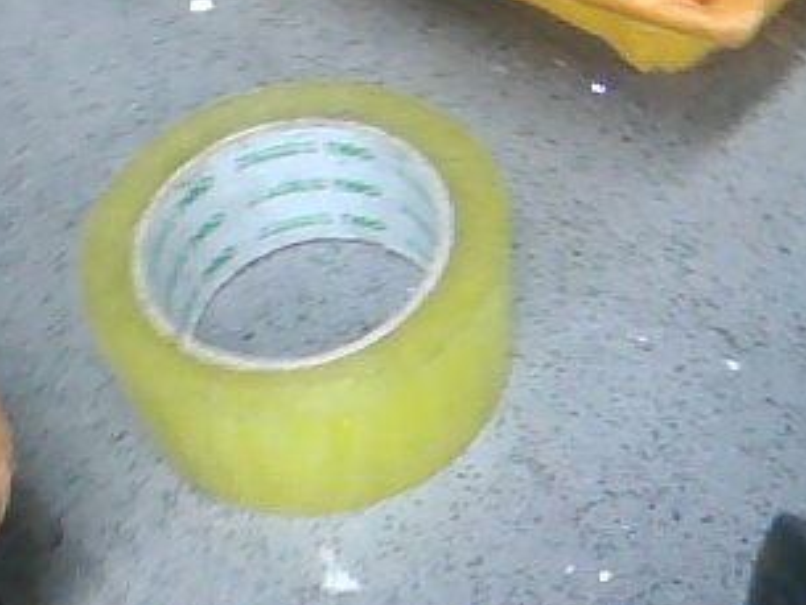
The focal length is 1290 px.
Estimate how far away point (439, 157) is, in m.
0.339
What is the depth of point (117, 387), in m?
0.369
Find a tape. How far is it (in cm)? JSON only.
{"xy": [281, 167], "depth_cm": 36.3}
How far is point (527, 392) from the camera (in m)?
0.353
